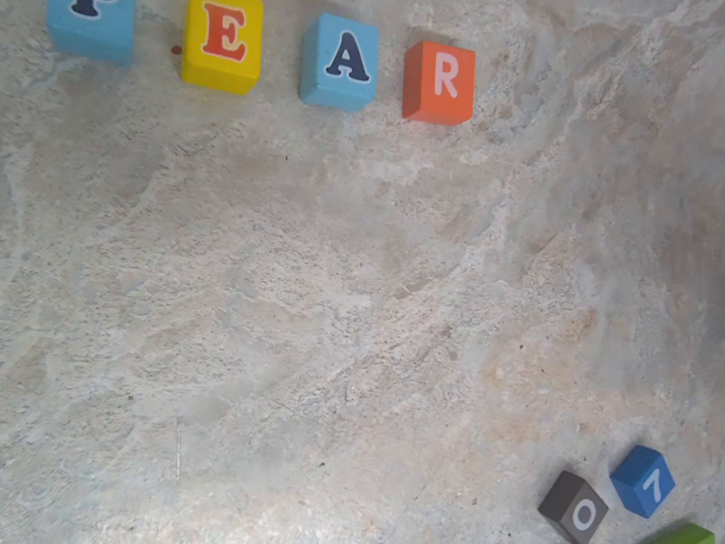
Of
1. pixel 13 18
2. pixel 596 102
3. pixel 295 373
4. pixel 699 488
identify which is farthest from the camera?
pixel 699 488

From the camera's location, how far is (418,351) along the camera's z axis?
0.250 metres

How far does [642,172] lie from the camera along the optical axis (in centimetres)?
32.2

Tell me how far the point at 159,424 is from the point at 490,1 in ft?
0.818

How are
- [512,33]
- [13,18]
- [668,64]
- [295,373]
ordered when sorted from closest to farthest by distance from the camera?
[13,18]
[295,373]
[512,33]
[668,64]

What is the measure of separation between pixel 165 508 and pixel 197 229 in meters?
0.114

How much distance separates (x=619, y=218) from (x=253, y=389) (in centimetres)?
24.0

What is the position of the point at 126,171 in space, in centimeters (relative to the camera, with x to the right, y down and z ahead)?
(-9.5, -3.7, 18.1)

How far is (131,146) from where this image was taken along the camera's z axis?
182mm

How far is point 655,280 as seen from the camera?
33.3 centimetres

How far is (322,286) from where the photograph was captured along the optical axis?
22.4 centimetres

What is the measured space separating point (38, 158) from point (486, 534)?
28.4 cm

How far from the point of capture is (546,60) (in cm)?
28.2

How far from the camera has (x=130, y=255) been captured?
182mm

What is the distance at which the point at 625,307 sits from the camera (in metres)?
0.321

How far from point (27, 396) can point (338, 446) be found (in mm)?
139

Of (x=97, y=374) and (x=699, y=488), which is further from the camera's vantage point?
(x=699, y=488)

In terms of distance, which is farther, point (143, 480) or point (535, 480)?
point (535, 480)

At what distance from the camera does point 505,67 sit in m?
0.270

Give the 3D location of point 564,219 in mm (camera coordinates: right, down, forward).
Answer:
(110, -26, 294)

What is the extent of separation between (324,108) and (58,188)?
0.117 m

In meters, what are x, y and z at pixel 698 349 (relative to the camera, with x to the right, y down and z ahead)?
(0.221, 0.051, 0.357)

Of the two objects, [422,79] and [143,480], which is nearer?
[143,480]
